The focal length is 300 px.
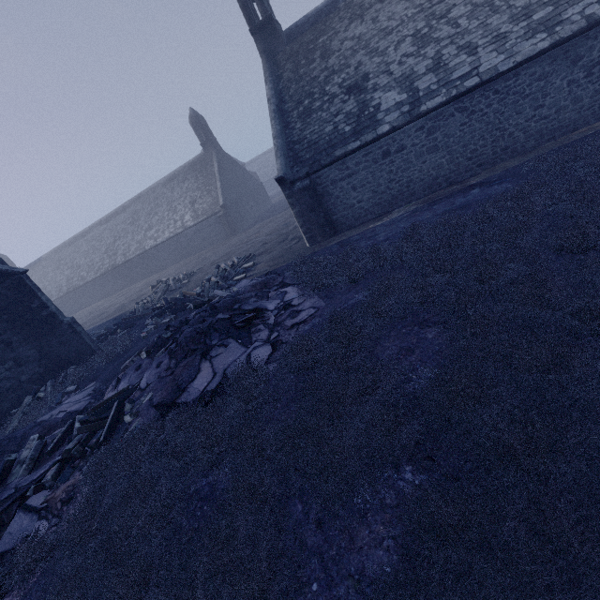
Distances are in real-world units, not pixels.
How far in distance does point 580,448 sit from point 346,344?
11.7 ft

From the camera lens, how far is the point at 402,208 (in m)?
12.1

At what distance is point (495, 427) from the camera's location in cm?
314

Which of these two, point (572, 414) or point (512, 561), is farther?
point (572, 414)

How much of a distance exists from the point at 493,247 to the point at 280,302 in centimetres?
563

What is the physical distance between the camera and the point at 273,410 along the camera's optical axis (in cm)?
529

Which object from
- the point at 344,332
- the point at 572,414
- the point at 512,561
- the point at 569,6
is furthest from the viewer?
the point at 569,6

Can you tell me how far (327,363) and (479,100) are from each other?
11033 millimetres

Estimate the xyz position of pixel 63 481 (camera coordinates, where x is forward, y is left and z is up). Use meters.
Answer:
(6.26, 4.94, -3.78)

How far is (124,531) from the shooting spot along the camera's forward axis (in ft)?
14.2

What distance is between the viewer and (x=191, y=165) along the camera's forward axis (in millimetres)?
34812

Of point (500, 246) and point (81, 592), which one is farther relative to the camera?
point (500, 246)

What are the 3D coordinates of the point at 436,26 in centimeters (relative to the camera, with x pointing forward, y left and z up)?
(1130, -514, 1030)

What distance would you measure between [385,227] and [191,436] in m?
9.25

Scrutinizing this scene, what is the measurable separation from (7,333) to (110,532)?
12382 mm

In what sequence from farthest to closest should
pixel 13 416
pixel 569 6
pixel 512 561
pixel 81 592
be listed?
pixel 13 416 > pixel 569 6 > pixel 81 592 > pixel 512 561

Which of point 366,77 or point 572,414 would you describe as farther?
point 366,77

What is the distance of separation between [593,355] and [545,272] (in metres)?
1.68

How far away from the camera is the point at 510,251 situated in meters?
5.63

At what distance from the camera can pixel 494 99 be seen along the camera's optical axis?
1030 cm

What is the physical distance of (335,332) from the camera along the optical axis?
20.4 ft

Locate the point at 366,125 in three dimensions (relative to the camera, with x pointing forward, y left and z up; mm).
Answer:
(11641, -2565, 6784)

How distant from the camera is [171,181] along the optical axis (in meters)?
36.0
